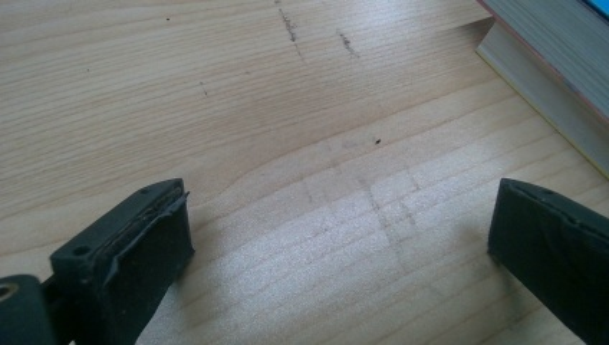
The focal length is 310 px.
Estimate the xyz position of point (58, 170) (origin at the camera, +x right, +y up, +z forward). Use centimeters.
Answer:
(-8.8, 0.1, 11.0)

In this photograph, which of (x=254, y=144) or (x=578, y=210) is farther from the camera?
(x=254, y=144)

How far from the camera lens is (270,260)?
0.313ft

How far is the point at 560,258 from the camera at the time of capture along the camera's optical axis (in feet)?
0.214

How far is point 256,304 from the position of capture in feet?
0.296

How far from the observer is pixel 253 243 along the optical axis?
98mm

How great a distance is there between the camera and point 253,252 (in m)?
0.097

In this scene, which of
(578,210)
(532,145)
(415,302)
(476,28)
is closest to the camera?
(578,210)

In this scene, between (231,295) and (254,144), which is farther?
(254,144)

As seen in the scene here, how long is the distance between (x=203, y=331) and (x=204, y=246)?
24mm

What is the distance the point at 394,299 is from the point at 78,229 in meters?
0.102

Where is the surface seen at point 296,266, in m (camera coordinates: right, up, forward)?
(-0.002, -0.029, 0.095)

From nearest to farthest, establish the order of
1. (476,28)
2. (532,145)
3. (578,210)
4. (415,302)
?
(578,210), (415,302), (532,145), (476,28)

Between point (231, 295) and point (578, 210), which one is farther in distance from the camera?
point (231, 295)

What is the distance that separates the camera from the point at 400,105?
0.120 metres

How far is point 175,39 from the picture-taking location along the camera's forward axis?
5.43 inches

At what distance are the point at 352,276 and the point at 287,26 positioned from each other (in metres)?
0.110

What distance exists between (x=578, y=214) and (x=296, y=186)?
7.3cm

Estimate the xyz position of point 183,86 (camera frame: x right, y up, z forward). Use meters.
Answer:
(-0.049, 0.034, 0.126)

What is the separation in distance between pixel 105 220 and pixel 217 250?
0.038 metres

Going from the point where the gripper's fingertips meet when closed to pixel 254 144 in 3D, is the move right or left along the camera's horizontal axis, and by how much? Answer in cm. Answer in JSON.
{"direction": "left", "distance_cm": 2.8}

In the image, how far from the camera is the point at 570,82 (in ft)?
0.333

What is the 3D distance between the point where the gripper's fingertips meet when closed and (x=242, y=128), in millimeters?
41

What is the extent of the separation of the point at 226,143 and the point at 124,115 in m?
0.043

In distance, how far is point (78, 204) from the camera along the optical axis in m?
0.104

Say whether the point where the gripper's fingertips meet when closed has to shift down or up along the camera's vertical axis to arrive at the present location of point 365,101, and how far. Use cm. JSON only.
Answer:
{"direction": "up", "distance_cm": 3.4}

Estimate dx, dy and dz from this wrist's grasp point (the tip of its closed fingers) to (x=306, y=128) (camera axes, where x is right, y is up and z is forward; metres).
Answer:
(-0.010, 0.023, 0.004)
